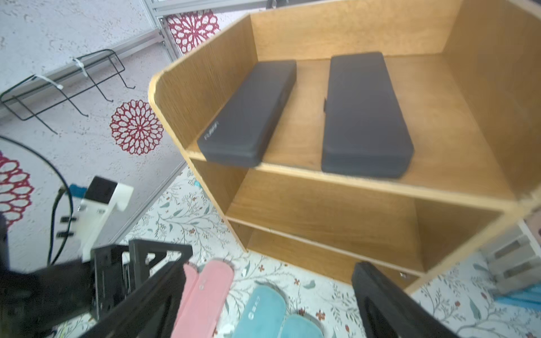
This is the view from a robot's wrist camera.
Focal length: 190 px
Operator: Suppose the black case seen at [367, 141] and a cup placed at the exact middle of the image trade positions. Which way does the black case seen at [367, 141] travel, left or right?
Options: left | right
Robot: left
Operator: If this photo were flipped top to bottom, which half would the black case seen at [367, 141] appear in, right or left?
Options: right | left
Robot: right
